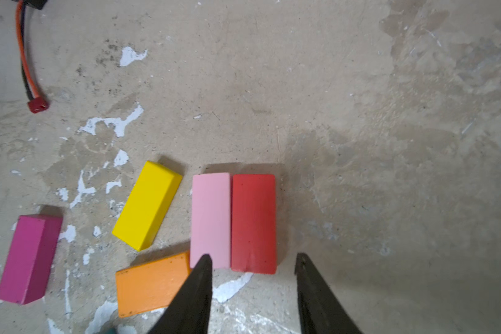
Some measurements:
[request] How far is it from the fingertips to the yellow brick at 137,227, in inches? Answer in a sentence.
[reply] Distance from the claw tips to the yellow brick at 137,227 is estimated at 4.2 in.
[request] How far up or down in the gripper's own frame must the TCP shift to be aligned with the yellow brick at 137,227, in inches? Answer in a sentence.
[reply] In the end effector's frame, the vertical correction needed to align with the yellow brick at 137,227 is 1.3 in down.
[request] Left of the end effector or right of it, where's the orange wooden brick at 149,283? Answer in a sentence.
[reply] Relative to my fingers, the orange wooden brick at 149,283 is on my left.
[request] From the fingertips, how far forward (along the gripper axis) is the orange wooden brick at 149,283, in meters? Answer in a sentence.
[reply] Along where the gripper points, the separation between its tips and the orange wooden brick at 149,283 is 0.030 m.
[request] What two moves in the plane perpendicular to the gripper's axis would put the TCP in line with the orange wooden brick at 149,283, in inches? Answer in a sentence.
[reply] The in-plane displacement from the gripper axis to the orange wooden brick at 149,283 amounts to 2.8 in left and 2.3 in down.
